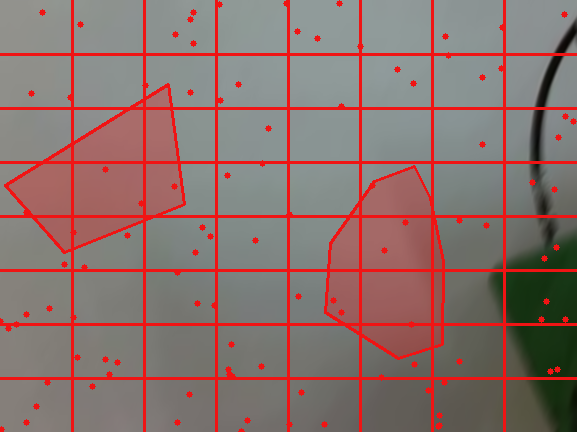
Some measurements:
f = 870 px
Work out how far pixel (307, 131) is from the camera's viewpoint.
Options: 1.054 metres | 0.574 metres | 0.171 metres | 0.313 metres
0.171 metres
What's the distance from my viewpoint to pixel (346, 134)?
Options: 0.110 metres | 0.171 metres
0.171 metres
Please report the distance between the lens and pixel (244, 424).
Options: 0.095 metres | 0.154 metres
0.154 metres
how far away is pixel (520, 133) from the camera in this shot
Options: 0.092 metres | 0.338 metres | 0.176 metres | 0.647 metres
0.176 metres
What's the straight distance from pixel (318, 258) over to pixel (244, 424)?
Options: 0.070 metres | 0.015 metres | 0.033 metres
0.033 metres
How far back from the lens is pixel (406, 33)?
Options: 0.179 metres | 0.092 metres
0.179 metres
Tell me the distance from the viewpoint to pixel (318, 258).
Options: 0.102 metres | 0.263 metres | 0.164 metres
0.164 metres
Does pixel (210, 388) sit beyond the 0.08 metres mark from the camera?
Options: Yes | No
Yes
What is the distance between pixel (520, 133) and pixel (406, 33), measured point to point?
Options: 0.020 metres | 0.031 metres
0.031 metres
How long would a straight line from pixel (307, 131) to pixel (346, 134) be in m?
0.008 metres.
